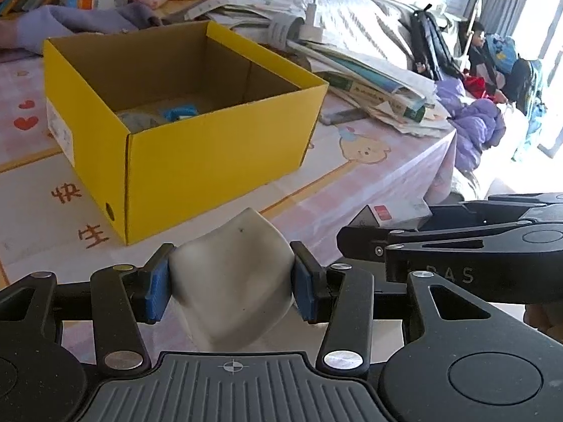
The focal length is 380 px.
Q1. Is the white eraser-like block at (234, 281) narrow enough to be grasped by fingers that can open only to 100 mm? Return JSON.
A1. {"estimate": true}

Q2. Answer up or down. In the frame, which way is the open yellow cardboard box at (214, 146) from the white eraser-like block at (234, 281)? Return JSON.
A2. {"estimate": "up"}

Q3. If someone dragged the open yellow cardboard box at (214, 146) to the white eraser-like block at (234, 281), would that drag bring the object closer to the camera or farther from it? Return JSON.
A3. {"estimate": "closer"}

